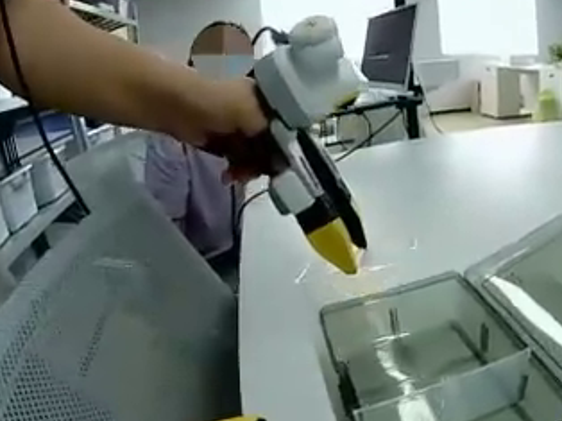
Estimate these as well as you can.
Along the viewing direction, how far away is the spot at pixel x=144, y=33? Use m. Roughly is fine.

I'd say 3.97m.

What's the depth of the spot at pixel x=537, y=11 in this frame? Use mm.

That's 3703mm.

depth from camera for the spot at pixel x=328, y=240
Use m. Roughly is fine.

It's about 0.29m away.

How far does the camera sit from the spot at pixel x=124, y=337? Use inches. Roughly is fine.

Depth: 10in.

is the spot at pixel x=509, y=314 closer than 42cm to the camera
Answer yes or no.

yes

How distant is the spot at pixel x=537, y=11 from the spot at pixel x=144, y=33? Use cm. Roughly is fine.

About 497cm apart.

